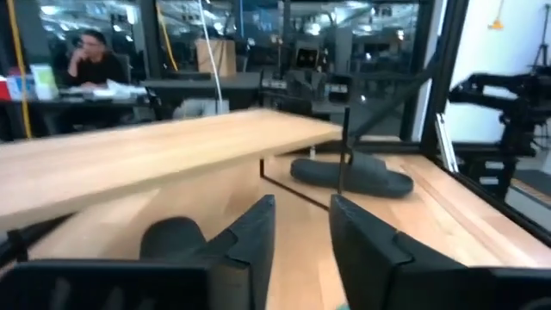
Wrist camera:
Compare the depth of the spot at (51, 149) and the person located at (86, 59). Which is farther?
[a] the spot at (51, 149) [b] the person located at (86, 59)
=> b
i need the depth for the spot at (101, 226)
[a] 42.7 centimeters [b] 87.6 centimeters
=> a
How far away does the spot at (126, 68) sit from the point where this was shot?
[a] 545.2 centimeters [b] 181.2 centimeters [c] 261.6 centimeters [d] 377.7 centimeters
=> c
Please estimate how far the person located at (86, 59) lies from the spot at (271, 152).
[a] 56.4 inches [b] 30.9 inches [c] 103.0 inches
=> c
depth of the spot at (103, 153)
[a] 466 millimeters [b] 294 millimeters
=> b
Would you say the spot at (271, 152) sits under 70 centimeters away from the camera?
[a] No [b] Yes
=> b
